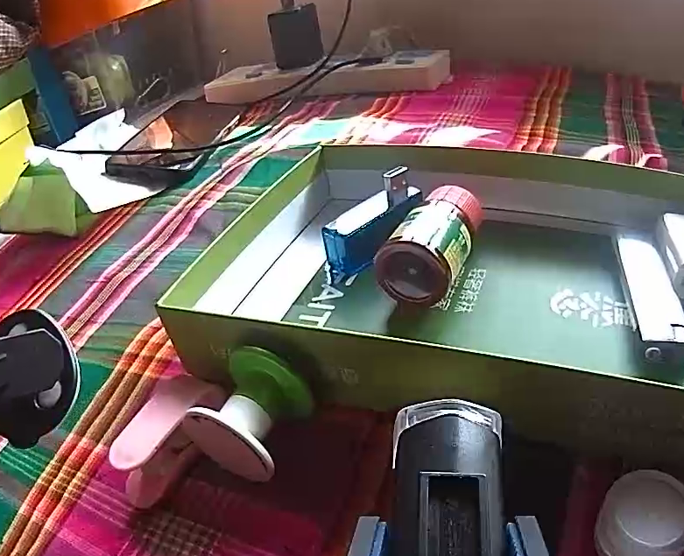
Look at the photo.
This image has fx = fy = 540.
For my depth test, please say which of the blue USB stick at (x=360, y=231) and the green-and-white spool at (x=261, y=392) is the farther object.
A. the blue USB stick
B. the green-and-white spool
A.
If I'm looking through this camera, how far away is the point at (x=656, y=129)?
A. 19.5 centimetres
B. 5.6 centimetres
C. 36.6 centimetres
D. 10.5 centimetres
C.
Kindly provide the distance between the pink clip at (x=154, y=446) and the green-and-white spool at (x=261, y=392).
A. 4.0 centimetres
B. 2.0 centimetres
A.
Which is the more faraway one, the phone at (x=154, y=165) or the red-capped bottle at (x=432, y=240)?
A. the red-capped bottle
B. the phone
B.
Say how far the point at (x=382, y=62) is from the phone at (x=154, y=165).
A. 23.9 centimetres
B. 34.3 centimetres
A.
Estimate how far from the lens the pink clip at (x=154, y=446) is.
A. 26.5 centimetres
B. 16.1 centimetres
B.
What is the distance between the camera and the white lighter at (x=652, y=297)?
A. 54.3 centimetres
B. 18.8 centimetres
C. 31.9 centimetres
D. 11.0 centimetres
B.
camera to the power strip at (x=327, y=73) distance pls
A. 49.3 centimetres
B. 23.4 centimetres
A.
